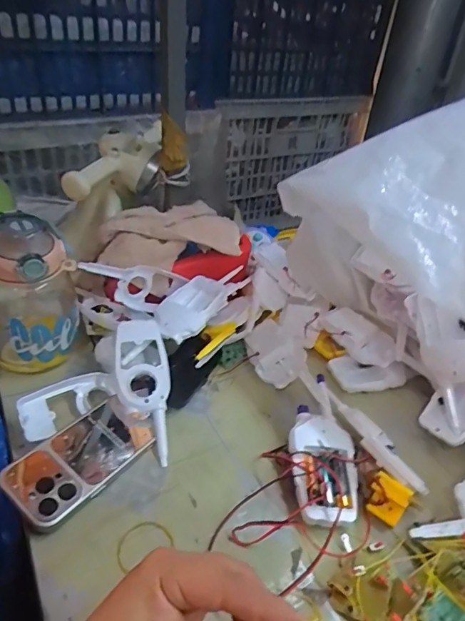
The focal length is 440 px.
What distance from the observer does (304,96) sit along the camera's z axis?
127.9 centimetres

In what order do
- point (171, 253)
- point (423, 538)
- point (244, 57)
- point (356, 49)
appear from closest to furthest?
point (423, 538) < point (171, 253) < point (244, 57) < point (356, 49)

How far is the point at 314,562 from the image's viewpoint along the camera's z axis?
0.376m

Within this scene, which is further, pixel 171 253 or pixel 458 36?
pixel 458 36

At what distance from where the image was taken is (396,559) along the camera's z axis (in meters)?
0.374

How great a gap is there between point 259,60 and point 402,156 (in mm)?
875

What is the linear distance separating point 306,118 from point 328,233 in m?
0.890

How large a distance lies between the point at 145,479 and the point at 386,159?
39.0cm

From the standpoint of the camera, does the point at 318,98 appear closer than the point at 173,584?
No

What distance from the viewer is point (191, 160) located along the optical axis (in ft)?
3.431

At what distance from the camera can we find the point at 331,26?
3.903 feet

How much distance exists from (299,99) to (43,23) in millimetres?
740

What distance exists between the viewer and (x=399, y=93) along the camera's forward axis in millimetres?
1268

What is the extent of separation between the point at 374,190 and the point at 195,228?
267mm

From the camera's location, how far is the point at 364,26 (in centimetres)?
124.0

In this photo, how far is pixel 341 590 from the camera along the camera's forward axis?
351mm

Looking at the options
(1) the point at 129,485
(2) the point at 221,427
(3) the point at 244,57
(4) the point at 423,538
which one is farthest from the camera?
(3) the point at 244,57

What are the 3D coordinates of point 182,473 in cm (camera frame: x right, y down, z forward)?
(-5.0, 16.5, 44.3)

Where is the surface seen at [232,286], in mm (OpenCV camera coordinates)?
(-1, -34, 620)

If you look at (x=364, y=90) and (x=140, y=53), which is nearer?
(x=140, y=53)

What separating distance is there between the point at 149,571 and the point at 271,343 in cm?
37.4

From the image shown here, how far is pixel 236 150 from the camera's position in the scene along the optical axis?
4.097 ft

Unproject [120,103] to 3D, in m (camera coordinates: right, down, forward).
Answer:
(-0.240, -0.444, 0.934)
